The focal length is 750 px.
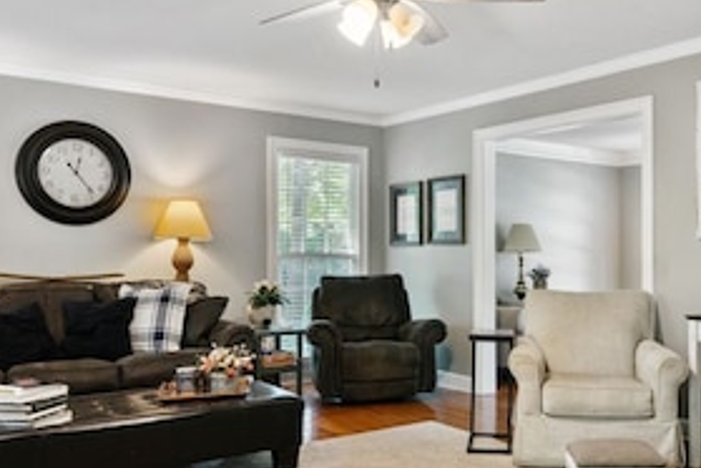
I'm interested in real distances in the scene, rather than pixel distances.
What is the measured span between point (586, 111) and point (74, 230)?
3897 millimetres

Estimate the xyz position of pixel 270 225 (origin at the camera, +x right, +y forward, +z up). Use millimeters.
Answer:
(-651, 6721, 74)

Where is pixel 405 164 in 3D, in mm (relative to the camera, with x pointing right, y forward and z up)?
(560, 7065, 651)

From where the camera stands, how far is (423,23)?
328 centimetres

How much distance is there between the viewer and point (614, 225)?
917 centimetres

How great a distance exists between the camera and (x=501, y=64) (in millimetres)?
5153

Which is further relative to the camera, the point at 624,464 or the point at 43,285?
the point at 43,285

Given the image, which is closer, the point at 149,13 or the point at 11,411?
the point at 11,411

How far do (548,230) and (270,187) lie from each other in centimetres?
350

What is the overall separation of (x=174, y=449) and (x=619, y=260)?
6.94 metres

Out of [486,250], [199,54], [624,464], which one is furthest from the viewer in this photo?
[486,250]

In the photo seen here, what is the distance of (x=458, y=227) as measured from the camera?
6387 millimetres

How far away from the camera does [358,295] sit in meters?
6.37

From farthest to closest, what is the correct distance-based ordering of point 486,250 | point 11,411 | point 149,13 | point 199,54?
point 486,250, point 199,54, point 149,13, point 11,411

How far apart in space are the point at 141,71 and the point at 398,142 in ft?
7.91

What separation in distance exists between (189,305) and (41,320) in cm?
93

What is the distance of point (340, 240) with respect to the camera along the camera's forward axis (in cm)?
717

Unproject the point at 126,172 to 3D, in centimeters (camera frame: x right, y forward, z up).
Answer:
(-167, 613, 47)

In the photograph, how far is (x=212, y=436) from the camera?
3945 mm

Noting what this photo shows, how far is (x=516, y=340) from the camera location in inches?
174

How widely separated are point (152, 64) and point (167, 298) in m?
1.66

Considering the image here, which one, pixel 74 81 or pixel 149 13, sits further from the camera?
pixel 74 81

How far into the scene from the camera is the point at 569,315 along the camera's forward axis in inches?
175
